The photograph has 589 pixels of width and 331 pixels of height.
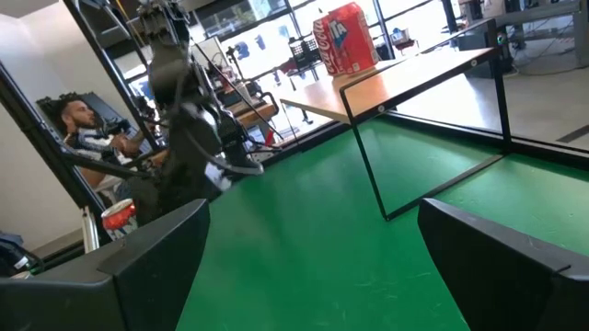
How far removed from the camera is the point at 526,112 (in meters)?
2.294

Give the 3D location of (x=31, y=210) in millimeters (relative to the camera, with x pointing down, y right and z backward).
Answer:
(358, -2160, -2431)

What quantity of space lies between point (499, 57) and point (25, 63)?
369.5 centimetres

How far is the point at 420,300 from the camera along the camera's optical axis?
27.4 centimetres

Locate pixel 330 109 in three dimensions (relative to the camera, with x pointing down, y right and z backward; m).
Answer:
(-0.078, 0.050, -0.411)

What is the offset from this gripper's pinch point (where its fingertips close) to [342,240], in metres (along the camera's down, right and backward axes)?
(0.079, 0.053, -0.286)

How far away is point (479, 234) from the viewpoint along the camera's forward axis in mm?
77

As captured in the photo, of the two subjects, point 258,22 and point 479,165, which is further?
point 258,22

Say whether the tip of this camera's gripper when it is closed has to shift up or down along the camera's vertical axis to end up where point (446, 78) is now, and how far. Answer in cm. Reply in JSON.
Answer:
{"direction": "up", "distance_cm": 12.9}

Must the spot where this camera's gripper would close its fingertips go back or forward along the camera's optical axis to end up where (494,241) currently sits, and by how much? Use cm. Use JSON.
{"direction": "back", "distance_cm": 3.7}

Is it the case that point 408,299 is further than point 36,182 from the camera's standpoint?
No

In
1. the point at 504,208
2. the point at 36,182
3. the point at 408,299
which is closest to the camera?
the point at 408,299

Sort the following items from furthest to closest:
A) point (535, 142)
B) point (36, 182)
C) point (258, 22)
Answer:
point (258, 22)
point (36, 182)
point (535, 142)

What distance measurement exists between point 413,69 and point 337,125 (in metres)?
0.363

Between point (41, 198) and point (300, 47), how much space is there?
2800 millimetres

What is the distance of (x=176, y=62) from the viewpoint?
0.440 metres

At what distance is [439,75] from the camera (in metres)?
0.368

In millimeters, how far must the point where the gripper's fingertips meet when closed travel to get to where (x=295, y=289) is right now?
270

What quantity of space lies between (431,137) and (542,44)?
3283 mm

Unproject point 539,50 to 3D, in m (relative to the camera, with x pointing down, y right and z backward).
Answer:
(-1.127, 2.372, -2.857)

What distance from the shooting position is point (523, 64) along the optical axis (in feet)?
9.678

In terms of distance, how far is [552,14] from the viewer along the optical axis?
2.687 metres

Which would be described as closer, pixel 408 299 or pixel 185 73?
pixel 408 299

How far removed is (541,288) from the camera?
6.1cm

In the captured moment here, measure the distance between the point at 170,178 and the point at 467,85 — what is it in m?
3.074

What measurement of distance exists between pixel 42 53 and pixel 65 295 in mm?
3794

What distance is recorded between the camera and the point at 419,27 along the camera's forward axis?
335.4 centimetres
